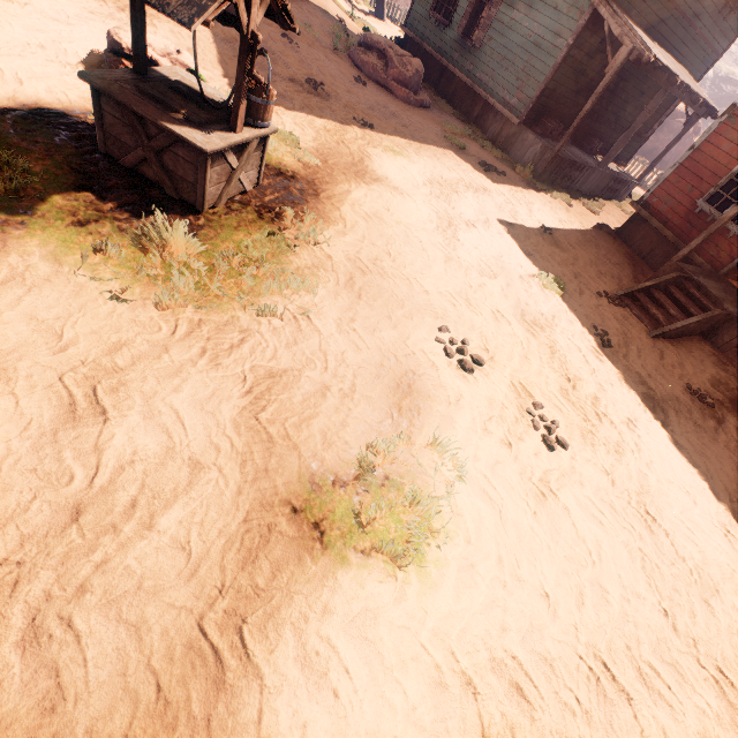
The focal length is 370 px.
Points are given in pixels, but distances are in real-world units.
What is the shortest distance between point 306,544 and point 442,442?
1531 millimetres

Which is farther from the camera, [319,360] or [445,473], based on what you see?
[319,360]

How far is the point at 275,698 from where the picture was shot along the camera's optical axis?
2.02m

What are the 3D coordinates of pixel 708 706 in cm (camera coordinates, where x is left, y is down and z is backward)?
(-280, 278, -304)

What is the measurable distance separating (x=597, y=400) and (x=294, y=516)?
4.66 m

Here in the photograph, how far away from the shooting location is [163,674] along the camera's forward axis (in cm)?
192

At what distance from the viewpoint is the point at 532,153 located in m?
11.9

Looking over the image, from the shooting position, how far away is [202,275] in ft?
12.6

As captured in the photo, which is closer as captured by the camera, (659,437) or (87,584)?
(87,584)

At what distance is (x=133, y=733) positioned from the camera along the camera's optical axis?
1.76 metres

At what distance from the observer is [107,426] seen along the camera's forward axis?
2.60 metres

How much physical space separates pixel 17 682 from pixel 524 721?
115 inches

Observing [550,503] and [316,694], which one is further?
[550,503]

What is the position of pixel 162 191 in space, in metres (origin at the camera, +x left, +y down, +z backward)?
(2.49, -2.13, -4.43)

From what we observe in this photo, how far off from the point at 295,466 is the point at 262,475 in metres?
0.26

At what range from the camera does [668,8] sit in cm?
1105

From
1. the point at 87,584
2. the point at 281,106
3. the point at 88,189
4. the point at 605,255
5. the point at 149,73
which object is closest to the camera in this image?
the point at 87,584

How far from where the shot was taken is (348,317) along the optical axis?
421 cm

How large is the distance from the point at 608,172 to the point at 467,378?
525 inches

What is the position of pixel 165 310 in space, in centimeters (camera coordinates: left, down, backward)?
(189, -54, -342)

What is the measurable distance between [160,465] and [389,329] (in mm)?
2718

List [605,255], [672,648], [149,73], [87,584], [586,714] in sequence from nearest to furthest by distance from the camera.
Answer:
[87,584] → [586,714] → [672,648] → [149,73] → [605,255]

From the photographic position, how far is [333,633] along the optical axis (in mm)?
2301
